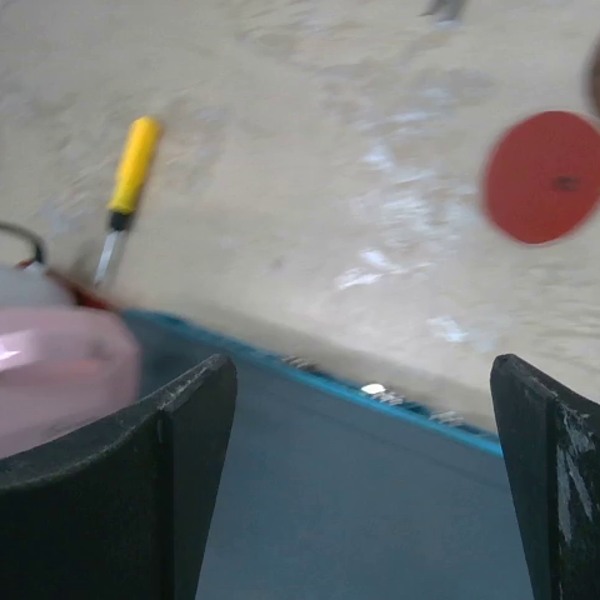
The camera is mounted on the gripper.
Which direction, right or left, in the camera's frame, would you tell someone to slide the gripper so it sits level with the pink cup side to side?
Left.
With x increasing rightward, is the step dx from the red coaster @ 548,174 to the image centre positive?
No.
